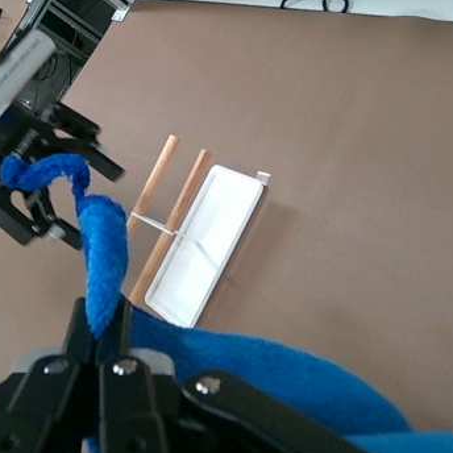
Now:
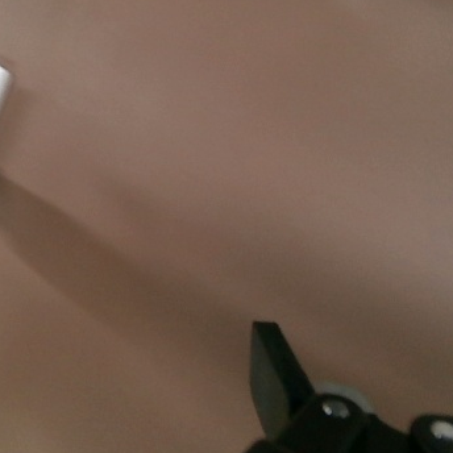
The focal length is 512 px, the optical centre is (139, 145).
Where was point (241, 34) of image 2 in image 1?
out of view
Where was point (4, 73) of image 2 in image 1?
[254, 184]
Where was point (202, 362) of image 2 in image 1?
out of view
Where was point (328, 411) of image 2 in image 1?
on the gripper
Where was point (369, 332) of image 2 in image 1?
out of view
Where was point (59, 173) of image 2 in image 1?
[331, 302]
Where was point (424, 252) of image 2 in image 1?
out of view
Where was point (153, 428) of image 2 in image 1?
out of view
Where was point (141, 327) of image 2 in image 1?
out of view
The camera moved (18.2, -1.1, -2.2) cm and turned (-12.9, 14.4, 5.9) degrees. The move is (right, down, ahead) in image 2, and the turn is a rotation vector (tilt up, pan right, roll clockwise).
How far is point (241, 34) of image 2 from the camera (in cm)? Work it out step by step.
Same point in image 1: out of view, so can't triangulate
Depth by eye ~ 56.4 cm
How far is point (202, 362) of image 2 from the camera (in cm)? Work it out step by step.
Same point in image 1: out of view, so can't triangulate
Depth by eye ~ 51.2 cm
